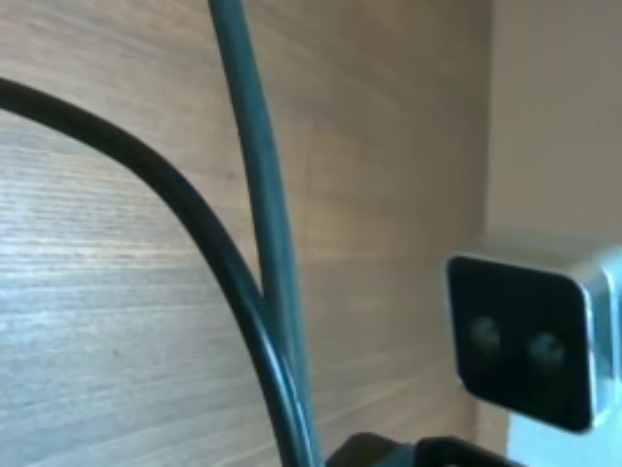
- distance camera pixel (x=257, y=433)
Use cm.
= 47.4
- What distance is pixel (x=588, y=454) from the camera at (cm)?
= 18.7
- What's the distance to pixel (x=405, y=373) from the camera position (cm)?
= 70.3
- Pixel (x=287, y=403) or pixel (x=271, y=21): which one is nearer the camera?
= pixel (x=287, y=403)
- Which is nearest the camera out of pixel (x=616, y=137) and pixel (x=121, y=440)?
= pixel (x=121, y=440)
